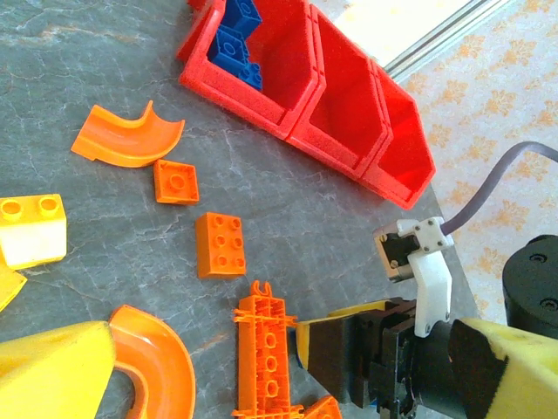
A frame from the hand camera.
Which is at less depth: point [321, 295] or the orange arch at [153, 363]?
The closer one is the orange arch at [153, 363].
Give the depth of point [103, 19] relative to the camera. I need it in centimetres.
It's 29.3cm away.
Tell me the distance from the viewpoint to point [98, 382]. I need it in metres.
Looks like 0.090m.
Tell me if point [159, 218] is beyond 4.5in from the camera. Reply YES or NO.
YES
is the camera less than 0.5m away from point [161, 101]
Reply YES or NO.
YES
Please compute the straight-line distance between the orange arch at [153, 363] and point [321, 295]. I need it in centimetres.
Looks like 18.3cm.
